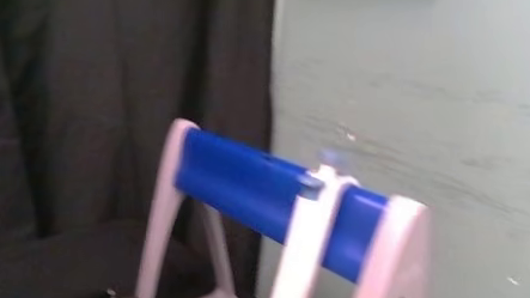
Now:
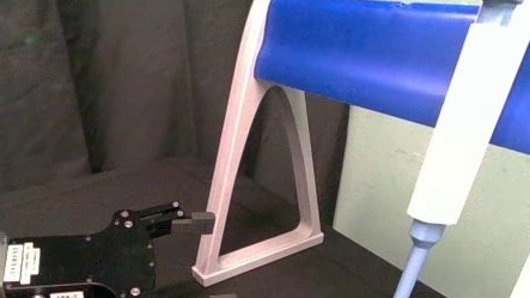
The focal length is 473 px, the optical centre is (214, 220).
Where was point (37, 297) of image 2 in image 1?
out of view
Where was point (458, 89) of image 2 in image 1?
[292, 235]
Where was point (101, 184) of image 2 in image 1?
[49, 249]
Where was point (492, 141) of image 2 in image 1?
[321, 263]
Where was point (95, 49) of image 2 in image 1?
[44, 132]
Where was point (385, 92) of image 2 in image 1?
[260, 217]
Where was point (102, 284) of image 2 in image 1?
out of view
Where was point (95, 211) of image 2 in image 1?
[43, 276]
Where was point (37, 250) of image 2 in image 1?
out of view
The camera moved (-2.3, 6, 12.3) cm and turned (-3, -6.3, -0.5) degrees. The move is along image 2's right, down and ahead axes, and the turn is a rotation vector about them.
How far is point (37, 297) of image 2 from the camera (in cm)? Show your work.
In image 1: out of view, so can't triangulate
Depth by eye ~ 30.3 cm
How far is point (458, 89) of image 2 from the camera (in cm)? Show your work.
In image 1: (292, 235)
Lens distortion: small
Without the rotation = (292, 235) rotated by (3, 6.3, 0.5) degrees = (347, 211)
Parallax in y = 211 - 89 = 122 px
Pixels from centre = 211 - 220 = -9 px
Depth = (focal length * move down - pixels from centre * move ahead) / parallax = (473 * 6 - (-9) * 12.3) / 122 = (2838 - (-110.7)) / 122 = 2948.7 / 122 = 24.2 cm
